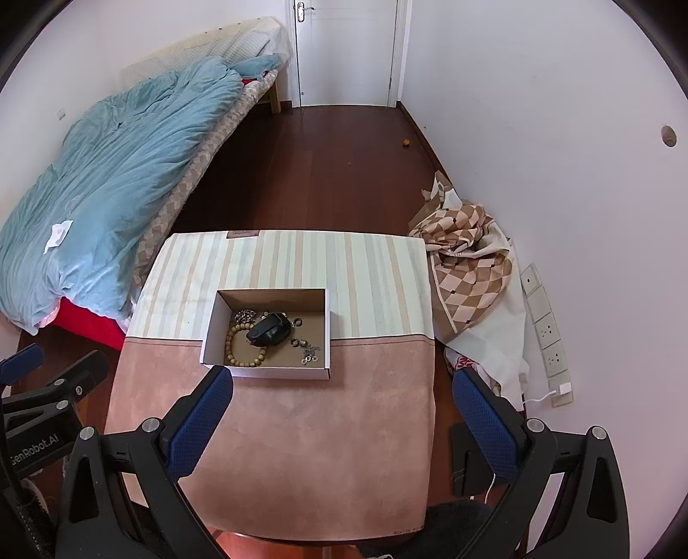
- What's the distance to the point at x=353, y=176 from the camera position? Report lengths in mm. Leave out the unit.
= 1366
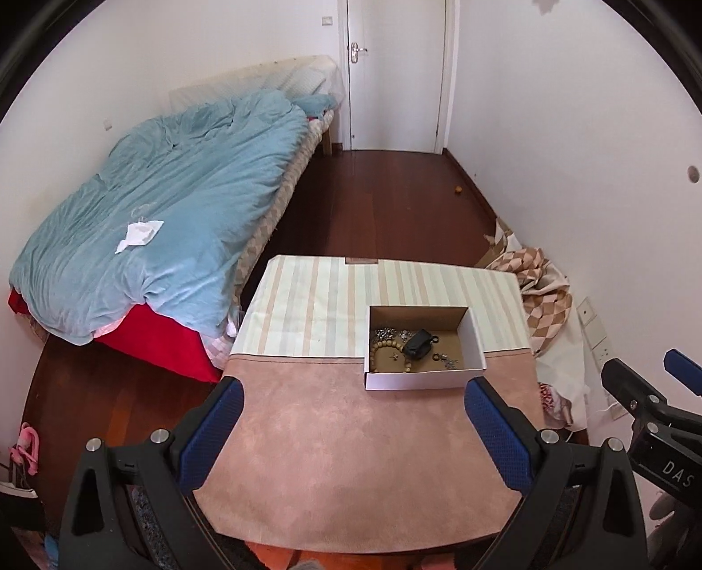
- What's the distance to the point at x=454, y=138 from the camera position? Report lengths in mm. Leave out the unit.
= 2025
